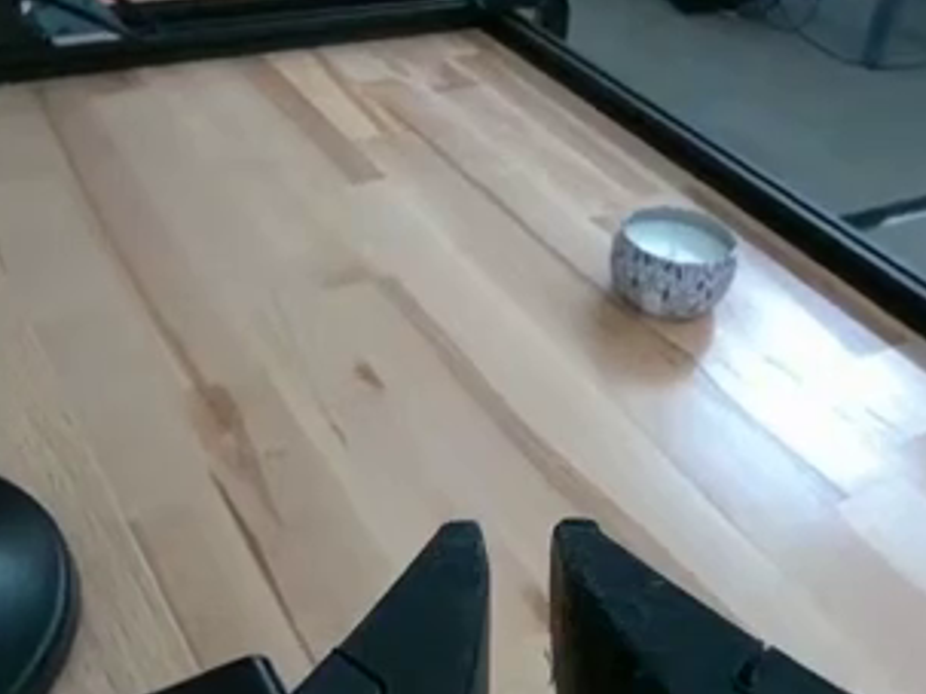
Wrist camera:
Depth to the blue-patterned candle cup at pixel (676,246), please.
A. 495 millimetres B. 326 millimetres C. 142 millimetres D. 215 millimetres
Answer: A
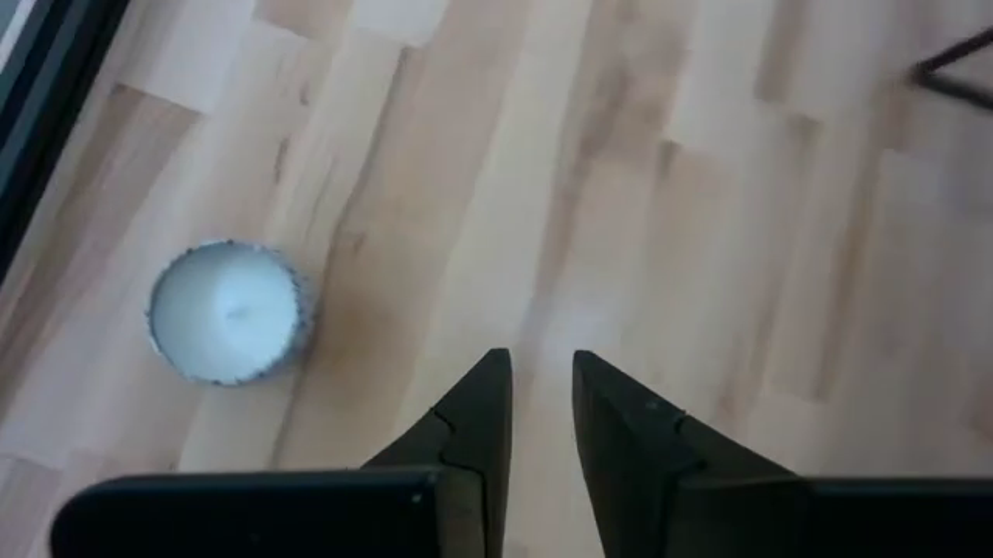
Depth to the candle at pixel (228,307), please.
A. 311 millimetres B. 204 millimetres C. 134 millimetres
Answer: B
